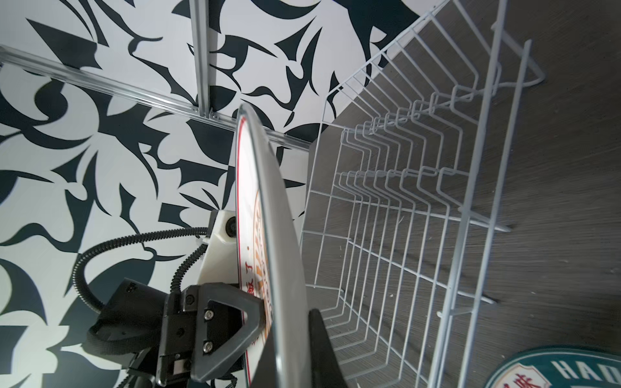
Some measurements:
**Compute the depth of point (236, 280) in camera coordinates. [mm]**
227

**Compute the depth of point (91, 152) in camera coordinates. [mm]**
644

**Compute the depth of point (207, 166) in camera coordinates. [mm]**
748

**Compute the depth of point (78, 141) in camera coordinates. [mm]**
637

